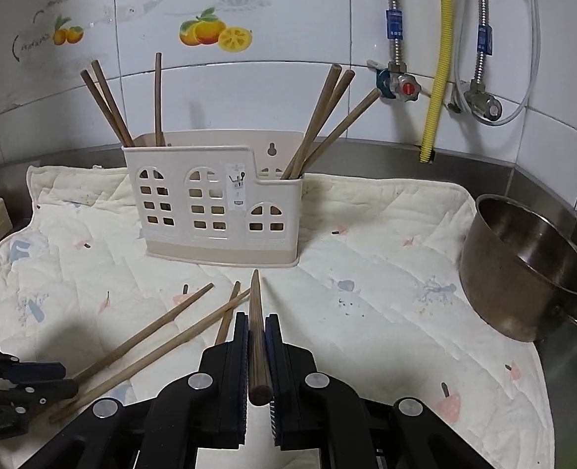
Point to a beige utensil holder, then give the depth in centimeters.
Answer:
[216,202], 30.6 centimeters

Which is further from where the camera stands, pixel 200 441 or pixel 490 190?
pixel 490 190

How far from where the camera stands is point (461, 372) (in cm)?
22.7

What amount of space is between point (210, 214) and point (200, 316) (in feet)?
0.351

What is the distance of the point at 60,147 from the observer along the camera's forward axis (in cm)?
40.9

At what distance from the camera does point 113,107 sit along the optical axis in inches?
9.83

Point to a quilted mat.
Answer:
[377,266]

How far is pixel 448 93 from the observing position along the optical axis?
376 mm

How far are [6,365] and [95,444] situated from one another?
0.212m

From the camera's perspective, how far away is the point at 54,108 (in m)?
0.369

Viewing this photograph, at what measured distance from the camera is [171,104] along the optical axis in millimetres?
390

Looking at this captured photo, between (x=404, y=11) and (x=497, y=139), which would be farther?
(x=497, y=139)

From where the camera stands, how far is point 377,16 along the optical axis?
0.324 m

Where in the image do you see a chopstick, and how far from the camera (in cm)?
(256,340), 10.6 cm

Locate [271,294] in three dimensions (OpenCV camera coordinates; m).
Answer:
(-0.017, 0.062, 0.311)

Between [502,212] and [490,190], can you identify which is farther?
[490,190]

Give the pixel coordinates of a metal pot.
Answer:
(526,266)

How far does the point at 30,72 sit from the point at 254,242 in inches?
19.40

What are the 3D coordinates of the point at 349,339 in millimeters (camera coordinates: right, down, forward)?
(57, 95, 264)

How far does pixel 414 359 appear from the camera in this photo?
0.243 metres

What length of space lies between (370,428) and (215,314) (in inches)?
9.15
